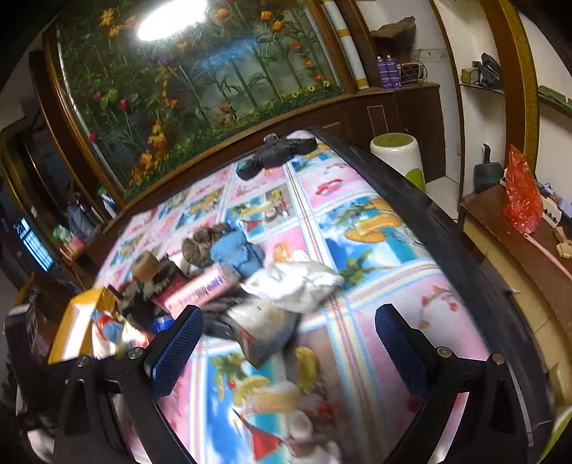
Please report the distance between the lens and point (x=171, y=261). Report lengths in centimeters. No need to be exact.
25 centimeters.
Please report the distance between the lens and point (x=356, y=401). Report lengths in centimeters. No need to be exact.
12 centimeters.
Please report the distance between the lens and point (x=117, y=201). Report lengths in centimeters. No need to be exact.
127 centimeters.
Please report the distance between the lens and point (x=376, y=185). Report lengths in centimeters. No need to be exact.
28 centimeters.
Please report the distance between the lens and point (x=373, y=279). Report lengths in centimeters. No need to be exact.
18 centimeters.
